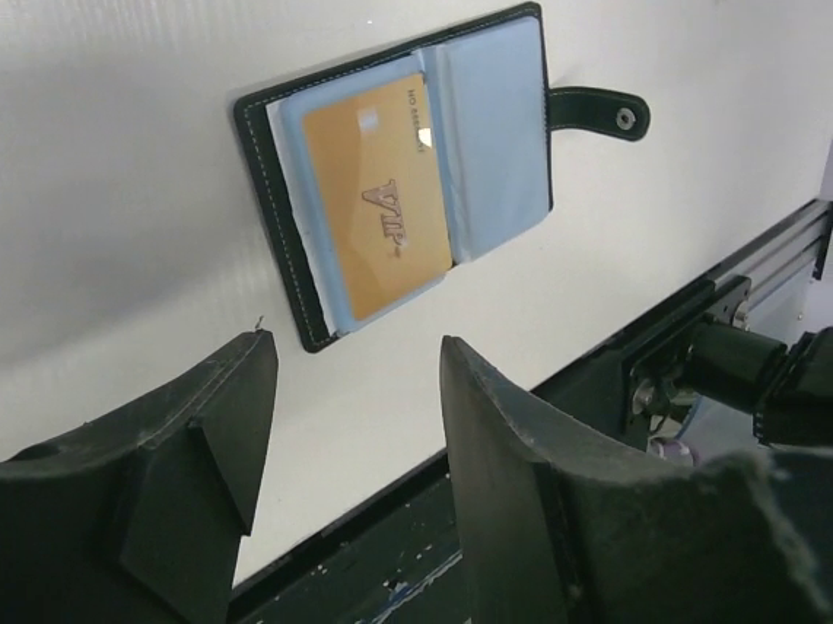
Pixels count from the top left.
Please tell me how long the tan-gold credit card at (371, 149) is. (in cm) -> 8.4 centimetres.
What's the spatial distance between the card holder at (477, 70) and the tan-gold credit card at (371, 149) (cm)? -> 6.1 centimetres.
